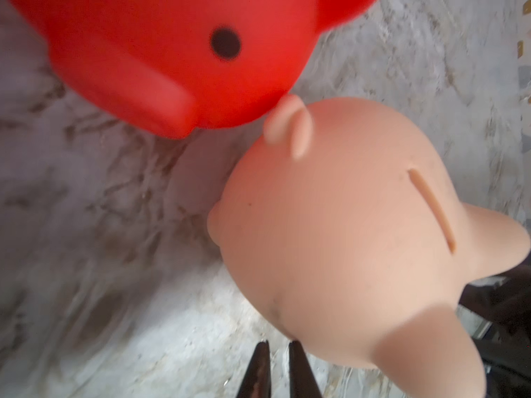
fingertip approach offset of the red piggy bank at column 179, row 65 (inches) ... 0.4
hand-cam up/down offset from the gripper axis to the red piggy bank at column 179, row 65 (inches) ... up 3.7
the red piggy bank at column 179, row 65 sideways distance from gripper (inches) ... left 1.0
